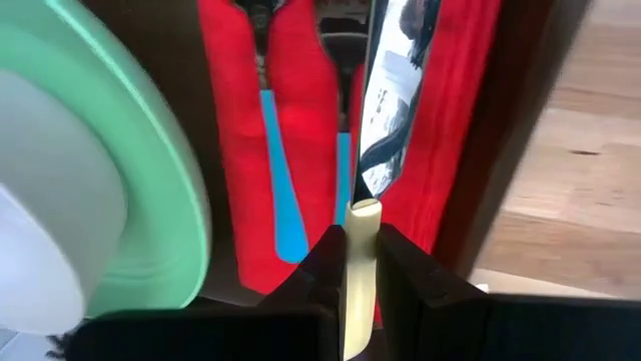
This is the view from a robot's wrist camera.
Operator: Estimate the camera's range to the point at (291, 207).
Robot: 18.0 centimetres
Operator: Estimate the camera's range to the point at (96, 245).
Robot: 16.4 centimetres
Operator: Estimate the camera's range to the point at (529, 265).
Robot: 18.0 centimetres
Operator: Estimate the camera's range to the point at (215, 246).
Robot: 22.7 centimetres
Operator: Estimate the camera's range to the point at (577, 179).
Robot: 14.6 centimetres
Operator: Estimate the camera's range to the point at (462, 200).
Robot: 15.2 centimetres
